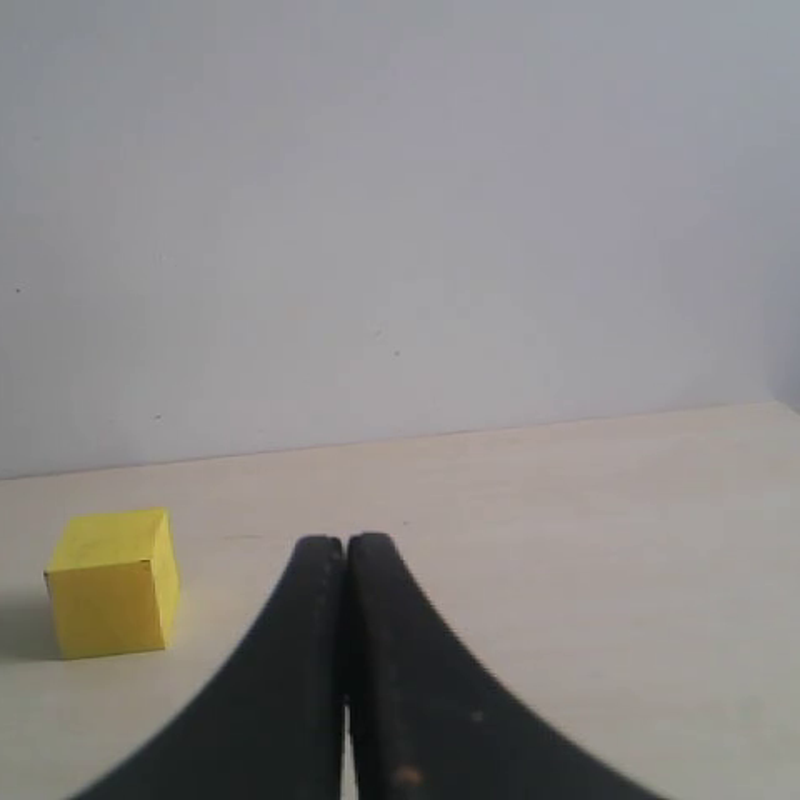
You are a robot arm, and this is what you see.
1. the yellow cube at <112, 570> how wide
Measure in cm. Number only.
7.1
